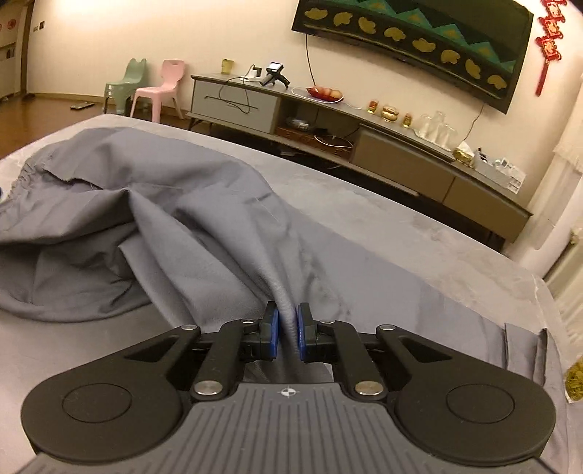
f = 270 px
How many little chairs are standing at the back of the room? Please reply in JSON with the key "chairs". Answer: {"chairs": 2}
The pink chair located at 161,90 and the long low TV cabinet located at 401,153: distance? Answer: 1.74 metres
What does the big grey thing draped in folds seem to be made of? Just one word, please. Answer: Fabric
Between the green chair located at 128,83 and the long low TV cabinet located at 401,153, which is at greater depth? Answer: The green chair
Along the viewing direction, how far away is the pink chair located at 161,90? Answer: 1.67 metres
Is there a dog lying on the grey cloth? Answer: No, there isn't.
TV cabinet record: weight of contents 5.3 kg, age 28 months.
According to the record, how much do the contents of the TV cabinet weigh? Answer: The contents of the TV cabinet weigh 5.3 kg.
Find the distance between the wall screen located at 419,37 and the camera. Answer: 1.06 metres
